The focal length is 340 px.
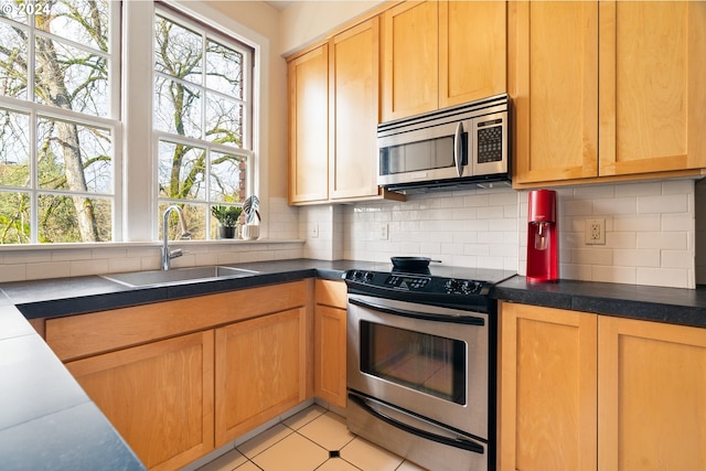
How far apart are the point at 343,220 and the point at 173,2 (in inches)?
71.6

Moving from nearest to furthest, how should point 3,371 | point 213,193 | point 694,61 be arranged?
1. point 3,371
2. point 694,61
3. point 213,193

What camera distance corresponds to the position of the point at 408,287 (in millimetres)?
1684

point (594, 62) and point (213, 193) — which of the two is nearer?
point (594, 62)

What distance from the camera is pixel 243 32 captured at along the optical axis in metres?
2.53

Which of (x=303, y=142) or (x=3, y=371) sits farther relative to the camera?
(x=303, y=142)

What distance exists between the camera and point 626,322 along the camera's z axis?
123cm

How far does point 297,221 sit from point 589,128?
2099 mm

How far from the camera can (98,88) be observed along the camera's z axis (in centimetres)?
193

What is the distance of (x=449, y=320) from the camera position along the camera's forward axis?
1.56 meters

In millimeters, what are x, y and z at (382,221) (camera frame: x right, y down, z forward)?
(217, -107, 2555)

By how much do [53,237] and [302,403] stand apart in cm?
168

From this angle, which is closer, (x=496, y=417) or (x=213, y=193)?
(x=496, y=417)

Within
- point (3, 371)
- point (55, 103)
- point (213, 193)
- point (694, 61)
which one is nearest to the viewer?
point (3, 371)

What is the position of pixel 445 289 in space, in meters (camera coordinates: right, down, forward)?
(0.42, 0.25, 1.58)

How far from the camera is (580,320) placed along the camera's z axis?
132 cm

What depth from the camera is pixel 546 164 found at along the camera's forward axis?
1644 mm

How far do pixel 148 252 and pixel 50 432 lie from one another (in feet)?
6.02

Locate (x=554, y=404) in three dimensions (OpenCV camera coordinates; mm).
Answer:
(811, 680, 1385)

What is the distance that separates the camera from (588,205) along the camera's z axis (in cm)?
172

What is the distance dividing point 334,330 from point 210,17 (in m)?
2.25

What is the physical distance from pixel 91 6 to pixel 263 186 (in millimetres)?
1408

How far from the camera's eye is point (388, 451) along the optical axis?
1826 millimetres
